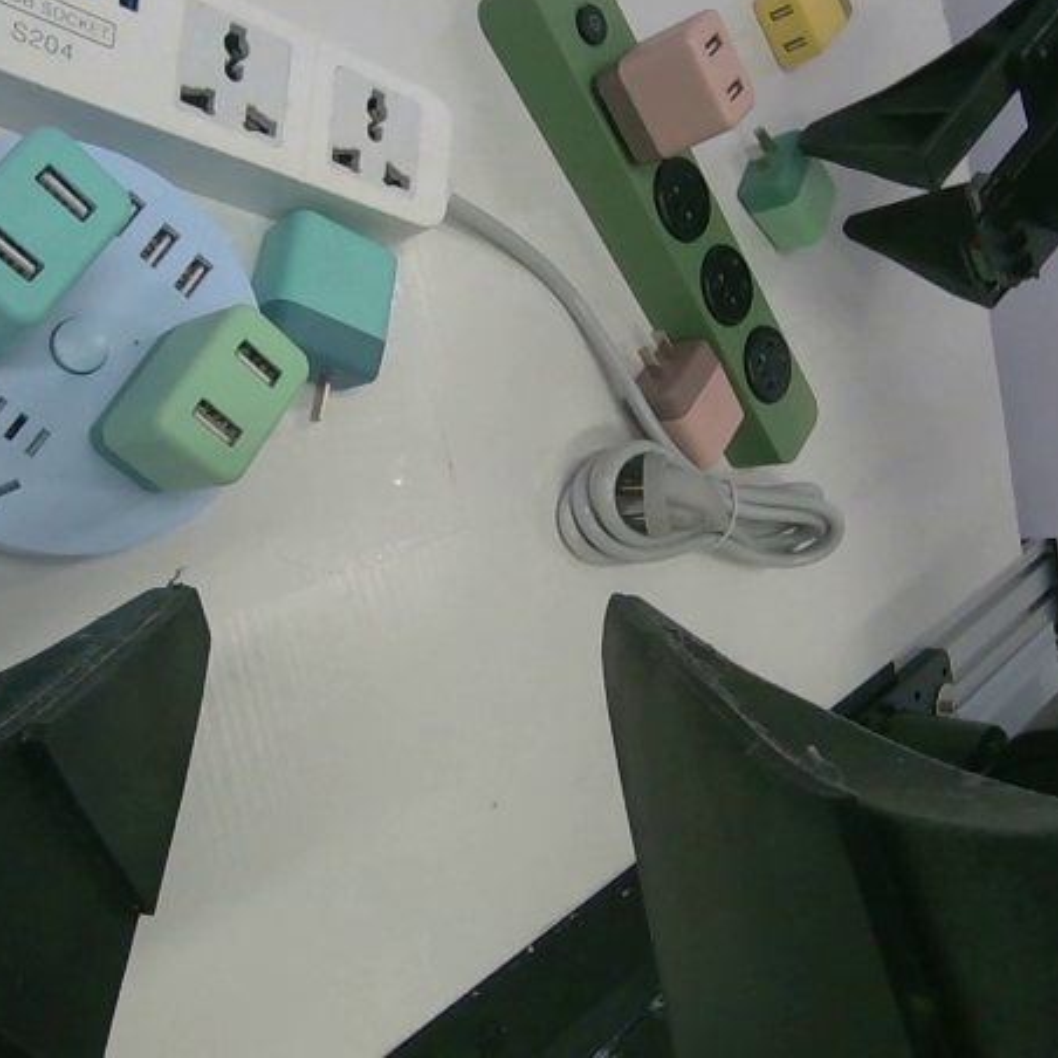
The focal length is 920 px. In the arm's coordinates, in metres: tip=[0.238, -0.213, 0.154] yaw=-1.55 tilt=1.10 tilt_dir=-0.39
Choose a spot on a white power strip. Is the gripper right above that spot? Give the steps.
White power strip: pixel (78, 33)
Going straight down, the gripper lands at: (108, 584)
Error right in the picture ≈ -0.024 m
Error up in the picture ≈ 0.142 m
Picture right, in the arm's axes = (cos(yaw), sin(yaw)) = (cos(-1.55), sin(-1.55)) = (0.021, -1.000)
Picture up, in the arm's axes = (-sin(yaw), cos(yaw)) = (1.000, 0.021)
Move = error right × picture right + error up × picture up = -0.024 × (0.021, -1.000) + 0.142 × (1.000, 0.021) = (0.141, 0.027) m
Goal = tip + move = (0.238, -0.213) + (0.141, 0.027) = (0.379, -0.186) m
Distance to move = √(0.141² + 0.027²) = 0.144 m
Lined up (within 0.02 m)? 0.144 ≥ 0.02, so no
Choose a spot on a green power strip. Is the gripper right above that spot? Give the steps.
Green power strip: pixel (555, 29)
Going straight down, the gripper lands at: (108, 584)
Error right in the picture ≈ 0.151 m
Error up in the picture ≈ 0.210 m
Picture right, in the arm's axes = (cos(yaw), sin(yaw)) = (cos(-1.55), sin(-1.55)) = (0.021, -1.000)
Picture up, in the arm's axes = (-sin(yaw), cos(yaw)) = (1.000, 0.021)
Move = error right × picture right + error up × picture up = 0.151 × (0.021, -1.000) + 0.210 × (1.000, 0.021) = (0.213, -0.147) m
Goal = tip + move = (0.238, -0.213) + (0.213, -0.147) = (0.451, -0.360) m
Distance to move = √(0.213² + (-0.147)²) = 0.259 m
Lined up (within 0.02 m)? 0.259 ≥ 0.02, so no
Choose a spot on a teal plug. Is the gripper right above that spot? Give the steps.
Teal plug: pixel (785, 193)
Going straight down, the gripper lands at: (108, 584)
Error right in the picture ≈ 0.317 m
Error up in the picture ≈ 0.191 m
Picture right, in the arm's axes = (cos(yaw), sin(yaw)) = (cos(-1.55), sin(-1.55)) = (0.021, -1.000)
Picture up, in the arm's axes = (-sin(yaw), cos(yaw)) = (1.000, 0.021)
Move = error right × picture right + error up × picture up = 0.317 × (0.021, -1.000) + 0.191 × (1.000, 0.021) = (0.198, -0.313) m
Goal = tip + move = (0.238, -0.213) + (0.198, -0.313) = (0.436, -0.526) m
Distance to move = √(0.198² + (-0.313)²) = 0.370 m
Lined up (within 0.02 m)? 0.370 ≥ 0.02, so no
